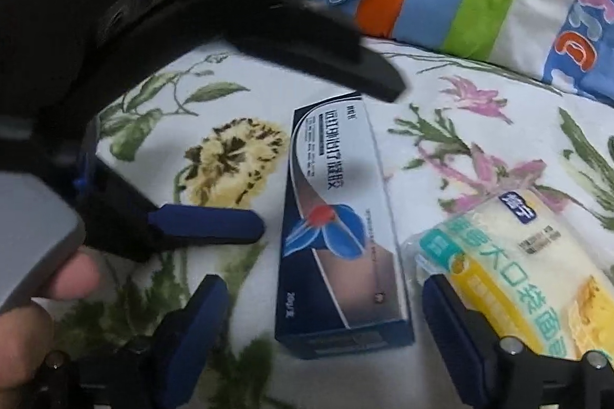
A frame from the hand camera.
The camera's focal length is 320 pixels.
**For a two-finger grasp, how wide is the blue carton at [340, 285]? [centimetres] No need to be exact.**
Approx. 4 cm.

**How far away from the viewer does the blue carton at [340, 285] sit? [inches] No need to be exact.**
Approx. 4 in.

